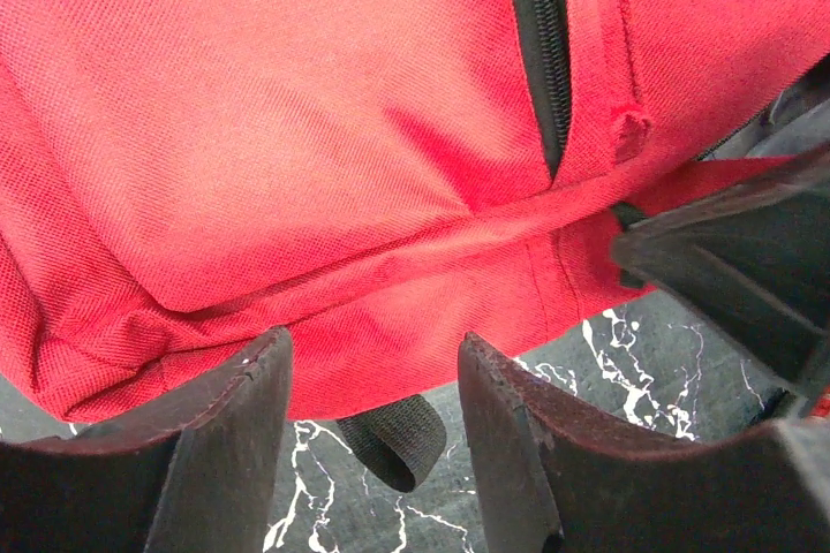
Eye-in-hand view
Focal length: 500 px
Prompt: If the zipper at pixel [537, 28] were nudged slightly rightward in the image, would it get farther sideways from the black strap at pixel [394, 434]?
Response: yes

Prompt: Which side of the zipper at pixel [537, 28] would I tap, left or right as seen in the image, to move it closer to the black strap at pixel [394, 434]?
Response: right

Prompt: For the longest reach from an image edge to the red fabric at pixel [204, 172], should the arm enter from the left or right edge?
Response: right

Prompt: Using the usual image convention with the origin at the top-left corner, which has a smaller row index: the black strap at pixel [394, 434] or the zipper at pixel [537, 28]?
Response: the zipper

